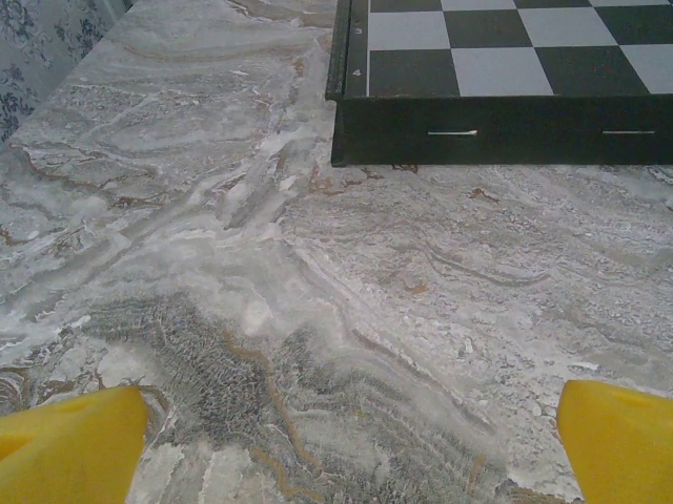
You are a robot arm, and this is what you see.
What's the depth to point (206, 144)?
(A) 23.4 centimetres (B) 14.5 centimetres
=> A
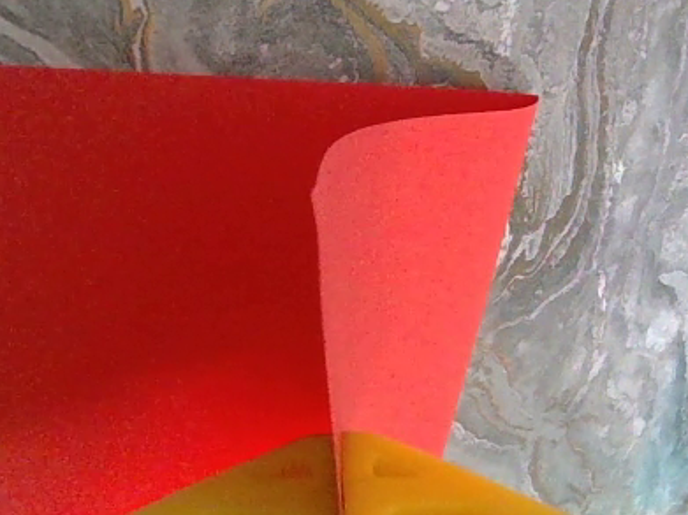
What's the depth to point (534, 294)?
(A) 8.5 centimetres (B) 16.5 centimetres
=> B
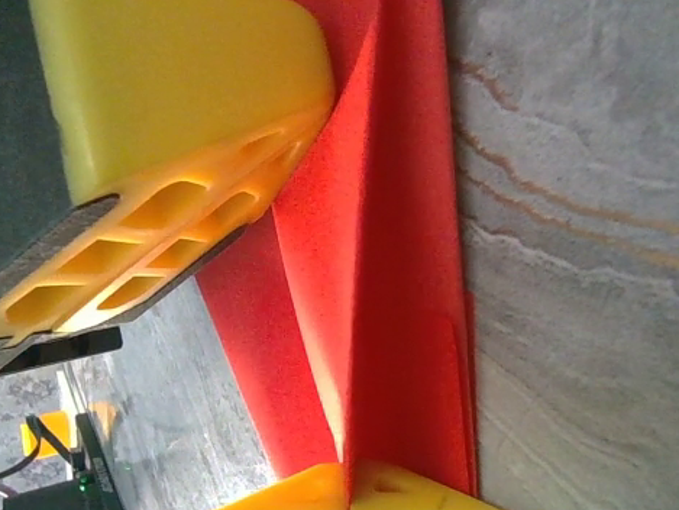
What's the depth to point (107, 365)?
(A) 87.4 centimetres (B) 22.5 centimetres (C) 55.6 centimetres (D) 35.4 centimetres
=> D
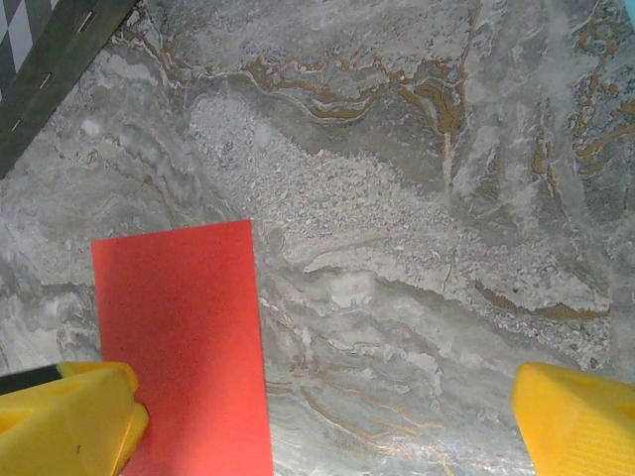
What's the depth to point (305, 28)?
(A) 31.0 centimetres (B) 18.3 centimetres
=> B
